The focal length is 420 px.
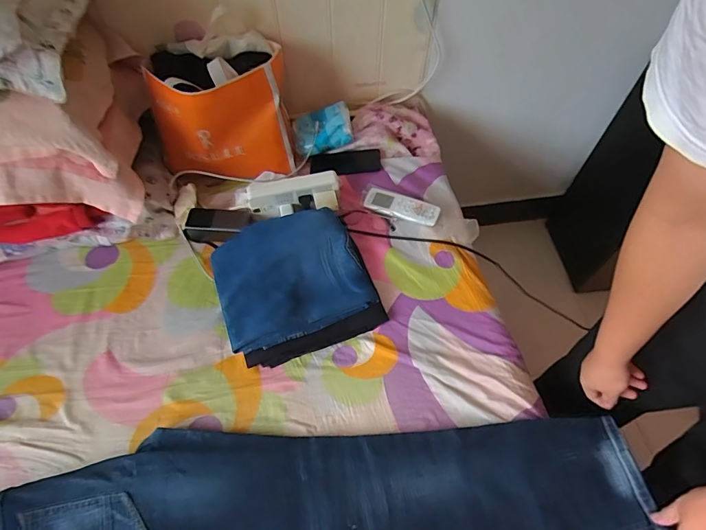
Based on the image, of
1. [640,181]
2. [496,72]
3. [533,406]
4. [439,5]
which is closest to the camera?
[533,406]

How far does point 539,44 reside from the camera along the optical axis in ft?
3.506

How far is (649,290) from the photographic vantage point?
43.7 centimetres

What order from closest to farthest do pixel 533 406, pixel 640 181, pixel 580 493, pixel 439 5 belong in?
pixel 580 493 < pixel 533 406 < pixel 439 5 < pixel 640 181

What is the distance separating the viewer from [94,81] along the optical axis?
74.6cm

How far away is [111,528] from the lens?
1.931 feet

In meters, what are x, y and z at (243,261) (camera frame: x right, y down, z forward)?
(-0.204, -0.007, 0.773)

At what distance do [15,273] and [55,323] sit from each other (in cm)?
15.5

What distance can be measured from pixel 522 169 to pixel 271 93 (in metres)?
0.905

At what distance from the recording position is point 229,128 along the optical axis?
80.1 cm

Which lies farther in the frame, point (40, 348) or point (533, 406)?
point (40, 348)

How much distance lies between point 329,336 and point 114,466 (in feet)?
1.240

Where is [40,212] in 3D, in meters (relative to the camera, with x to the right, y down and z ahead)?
(-0.567, -0.095, 0.755)

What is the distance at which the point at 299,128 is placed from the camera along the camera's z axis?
0.933 meters

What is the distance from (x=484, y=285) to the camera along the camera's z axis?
0.767 meters

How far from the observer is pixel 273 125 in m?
0.839

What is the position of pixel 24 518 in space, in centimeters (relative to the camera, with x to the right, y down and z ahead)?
(-46.1, 35.6, 58.3)

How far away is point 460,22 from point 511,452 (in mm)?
895

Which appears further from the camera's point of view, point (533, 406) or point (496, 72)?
point (496, 72)

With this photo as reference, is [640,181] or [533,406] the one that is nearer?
[533,406]

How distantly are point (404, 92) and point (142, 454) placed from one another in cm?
91.3

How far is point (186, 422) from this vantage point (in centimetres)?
67.7

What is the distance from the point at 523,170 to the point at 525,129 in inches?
6.22
